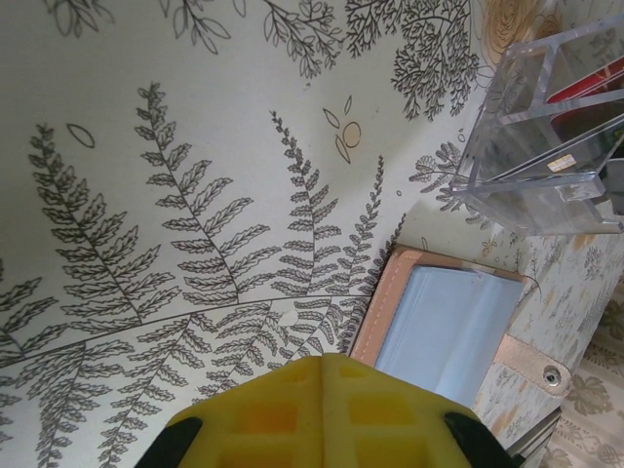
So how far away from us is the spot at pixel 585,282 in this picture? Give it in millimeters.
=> I'd say 416 millimeters.
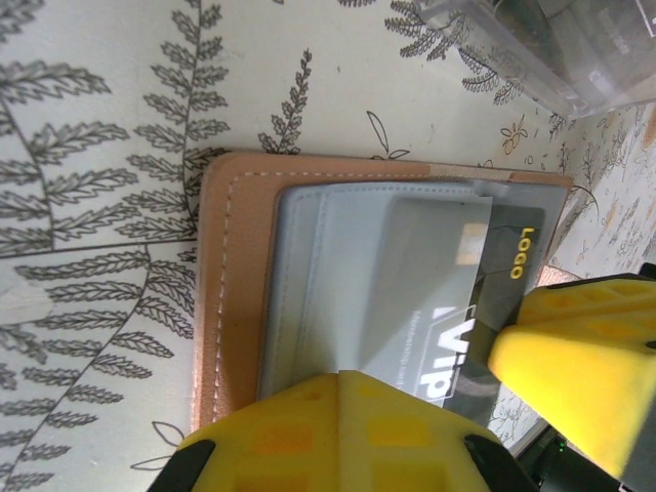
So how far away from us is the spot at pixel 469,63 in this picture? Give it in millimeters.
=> I'd say 99 millimeters.
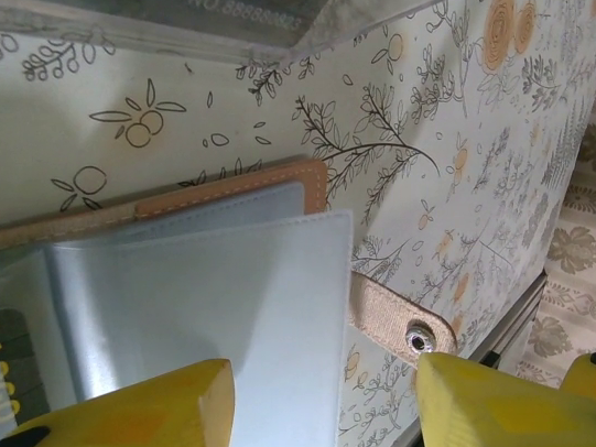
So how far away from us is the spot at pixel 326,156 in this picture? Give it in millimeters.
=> I'd say 135 millimeters.
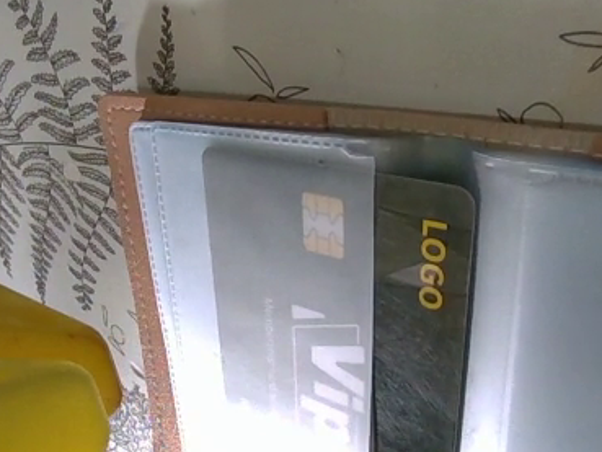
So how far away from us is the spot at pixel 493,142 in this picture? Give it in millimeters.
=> I'd say 98 millimeters.
